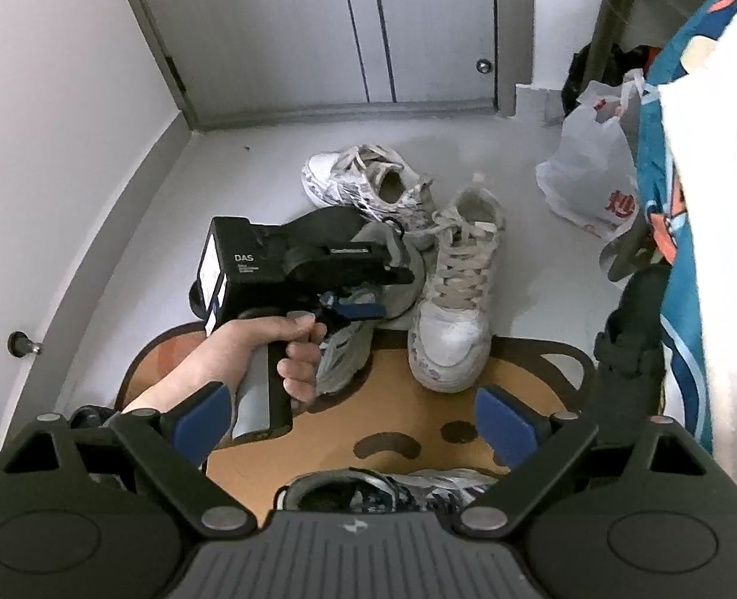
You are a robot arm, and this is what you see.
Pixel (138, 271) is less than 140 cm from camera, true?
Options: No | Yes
Yes
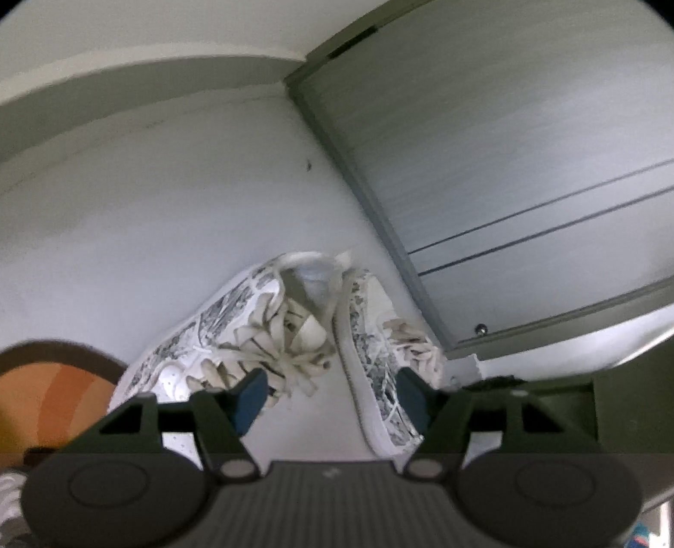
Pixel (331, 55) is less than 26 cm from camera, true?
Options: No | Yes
No
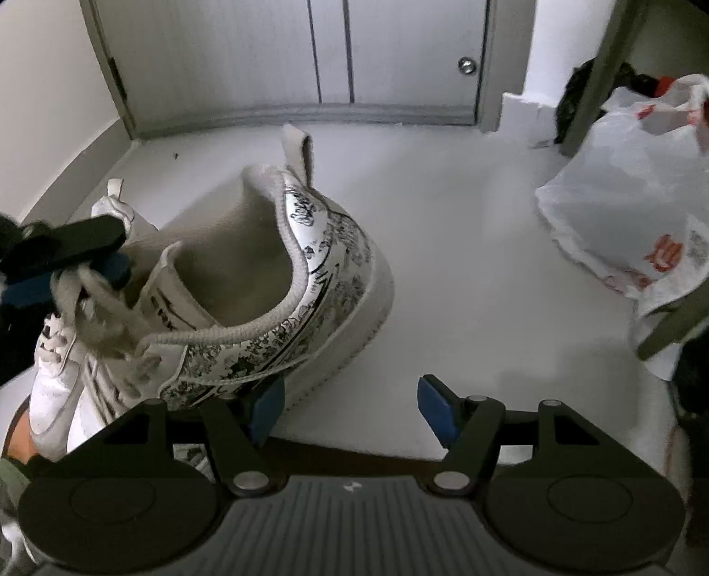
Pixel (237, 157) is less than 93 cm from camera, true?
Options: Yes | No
Yes
